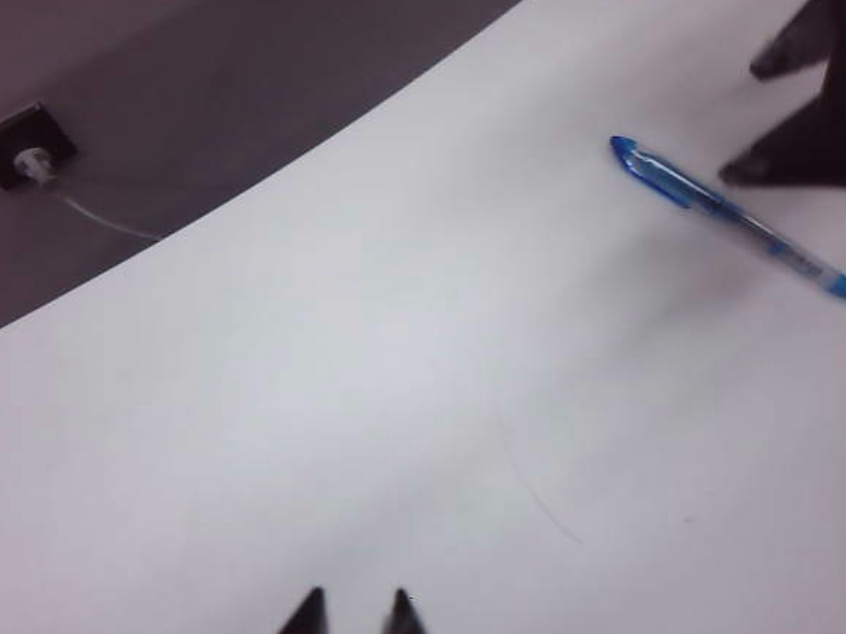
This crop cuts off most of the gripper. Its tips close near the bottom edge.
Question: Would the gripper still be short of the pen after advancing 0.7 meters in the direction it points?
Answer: nope

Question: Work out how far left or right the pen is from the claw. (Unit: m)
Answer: 0.139 to the right

